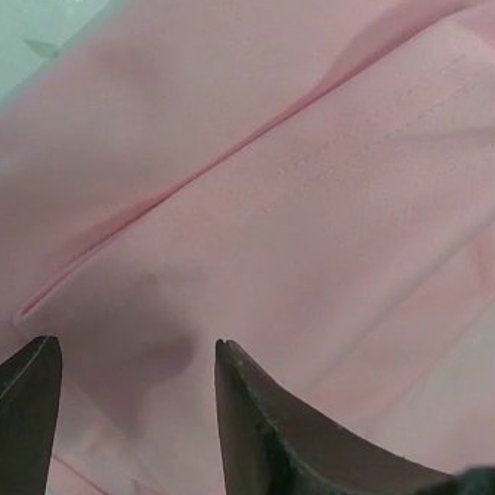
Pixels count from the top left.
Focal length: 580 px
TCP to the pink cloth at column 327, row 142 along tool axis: 4.9 cm
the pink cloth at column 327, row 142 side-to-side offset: Right: 5.3 cm
